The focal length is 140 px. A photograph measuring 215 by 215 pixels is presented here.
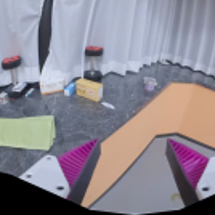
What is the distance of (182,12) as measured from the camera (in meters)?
1.35

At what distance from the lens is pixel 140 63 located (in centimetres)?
128.8

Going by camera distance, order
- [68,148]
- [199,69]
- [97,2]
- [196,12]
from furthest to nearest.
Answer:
[199,69], [196,12], [97,2], [68,148]

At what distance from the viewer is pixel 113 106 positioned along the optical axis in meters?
0.85

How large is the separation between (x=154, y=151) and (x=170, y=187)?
520mm

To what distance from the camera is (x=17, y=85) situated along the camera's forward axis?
831 millimetres

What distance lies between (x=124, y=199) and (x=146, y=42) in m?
1.62

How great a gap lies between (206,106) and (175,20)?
1.25 meters

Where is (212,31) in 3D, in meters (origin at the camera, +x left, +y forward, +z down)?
(-1.345, 1.247, -0.977)

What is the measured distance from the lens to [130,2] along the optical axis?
87.0cm

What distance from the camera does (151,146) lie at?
5.439ft

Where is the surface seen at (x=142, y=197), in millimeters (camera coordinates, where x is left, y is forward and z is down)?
(-272, 1109, 887)

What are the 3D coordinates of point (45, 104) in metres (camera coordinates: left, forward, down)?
(0.389, 0.818, -0.003)

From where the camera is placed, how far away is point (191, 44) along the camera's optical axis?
59.21 inches

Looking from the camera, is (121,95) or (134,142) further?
(134,142)

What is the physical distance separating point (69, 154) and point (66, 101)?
2.568 ft

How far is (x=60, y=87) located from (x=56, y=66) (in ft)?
0.48

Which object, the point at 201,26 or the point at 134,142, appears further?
the point at 201,26

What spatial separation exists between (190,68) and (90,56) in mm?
1485

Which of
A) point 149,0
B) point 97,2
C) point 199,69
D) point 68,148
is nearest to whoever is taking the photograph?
point 68,148

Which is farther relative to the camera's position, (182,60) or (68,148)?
(182,60)

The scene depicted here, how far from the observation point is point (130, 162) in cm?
135.3

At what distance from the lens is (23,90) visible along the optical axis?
88.0 cm
